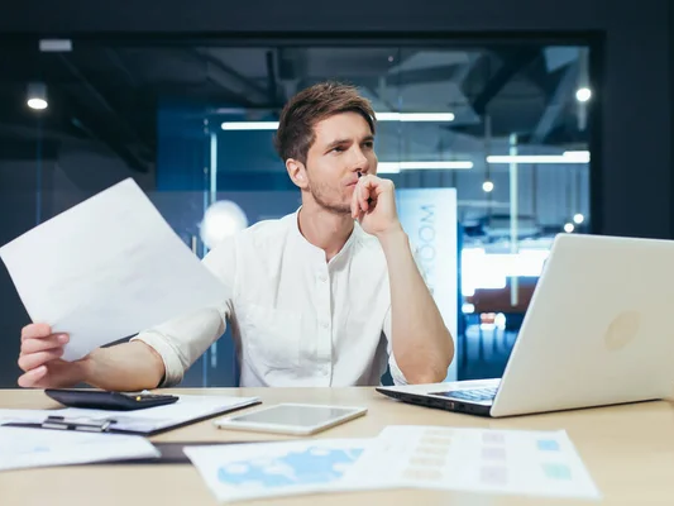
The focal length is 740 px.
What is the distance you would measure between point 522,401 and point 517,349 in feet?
0.40

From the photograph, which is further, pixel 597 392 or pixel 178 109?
pixel 178 109

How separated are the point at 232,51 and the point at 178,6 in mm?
335

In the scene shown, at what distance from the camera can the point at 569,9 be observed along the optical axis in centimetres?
370

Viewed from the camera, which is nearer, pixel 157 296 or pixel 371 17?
pixel 157 296

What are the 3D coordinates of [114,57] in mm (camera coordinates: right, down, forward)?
(-1146, -1006, 3825)

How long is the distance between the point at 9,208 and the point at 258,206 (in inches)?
51.5

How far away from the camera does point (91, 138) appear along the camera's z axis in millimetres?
3888

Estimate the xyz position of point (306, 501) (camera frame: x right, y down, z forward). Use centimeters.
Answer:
(-3, 21, 64)

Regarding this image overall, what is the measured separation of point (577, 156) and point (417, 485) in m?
3.40

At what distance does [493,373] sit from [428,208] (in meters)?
0.93

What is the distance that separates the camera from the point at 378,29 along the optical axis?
12.1ft

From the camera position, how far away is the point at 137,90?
388 cm

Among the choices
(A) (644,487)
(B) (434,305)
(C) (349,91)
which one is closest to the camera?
(A) (644,487)

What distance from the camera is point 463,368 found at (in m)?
3.84

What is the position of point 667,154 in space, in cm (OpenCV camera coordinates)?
(162, -48, 364)

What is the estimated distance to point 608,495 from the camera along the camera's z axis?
663 millimetres

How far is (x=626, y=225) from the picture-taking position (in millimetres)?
3647

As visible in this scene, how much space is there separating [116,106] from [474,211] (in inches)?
76.4

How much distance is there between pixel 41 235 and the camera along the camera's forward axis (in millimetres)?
1048

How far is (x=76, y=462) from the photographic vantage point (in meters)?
0.78

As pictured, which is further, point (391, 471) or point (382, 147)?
point (382, 147)

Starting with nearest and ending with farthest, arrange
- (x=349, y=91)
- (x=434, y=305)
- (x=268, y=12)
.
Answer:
(x=434, y=305) < (x=349, y=91) < (x=268, y=12)
